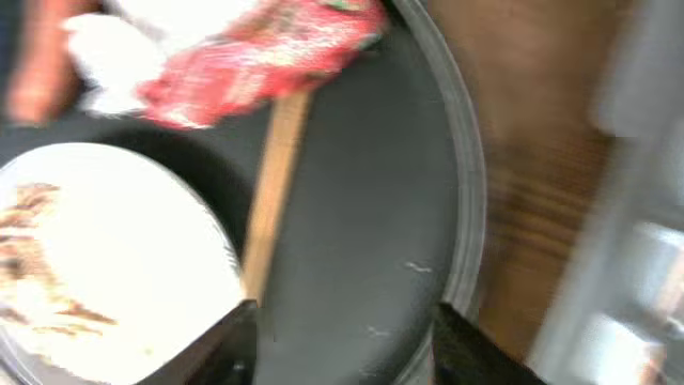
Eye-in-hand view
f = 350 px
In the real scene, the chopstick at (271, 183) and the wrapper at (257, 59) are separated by seven centimetres, point to point.
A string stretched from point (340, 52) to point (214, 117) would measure eight centimetres.
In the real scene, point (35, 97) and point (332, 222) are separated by twenty centimetres, point to point.
